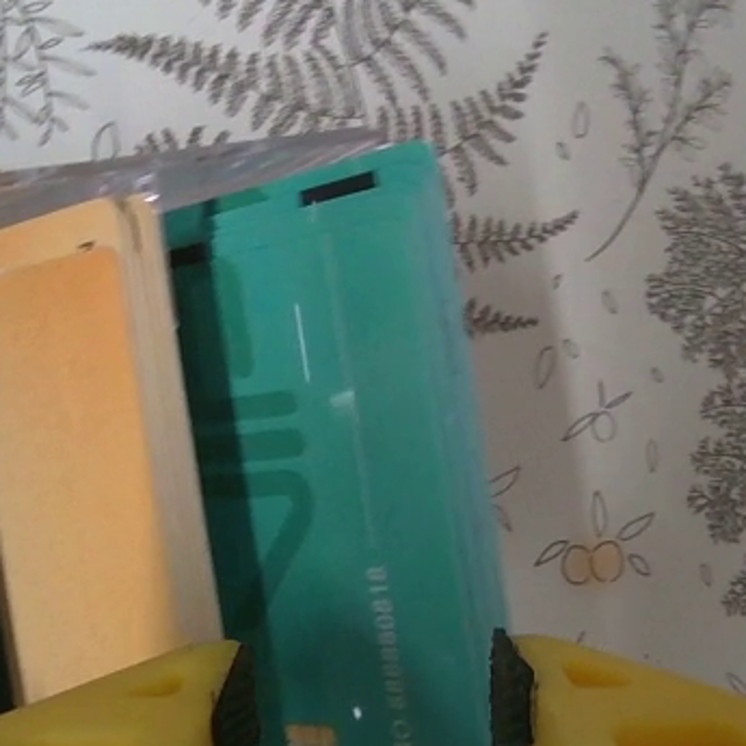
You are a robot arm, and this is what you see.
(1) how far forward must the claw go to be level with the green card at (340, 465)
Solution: About 3 centimetres.
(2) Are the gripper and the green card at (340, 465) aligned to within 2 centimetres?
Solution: Yes.
